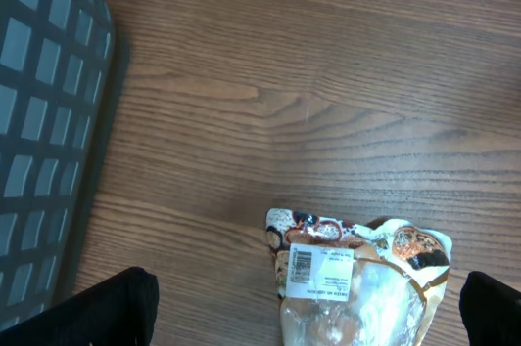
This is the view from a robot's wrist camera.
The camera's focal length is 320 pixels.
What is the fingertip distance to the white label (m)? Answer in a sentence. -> The Euclidean distance from the gripper fingertips to the white label is 0.152 m.
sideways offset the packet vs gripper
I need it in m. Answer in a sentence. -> To line the gripper up with the packet, it needs to move 0.043 m to the right.
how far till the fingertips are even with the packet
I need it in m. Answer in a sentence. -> In the gripper's forward direction, the gap from the tips to the packet measures 0.116 m.
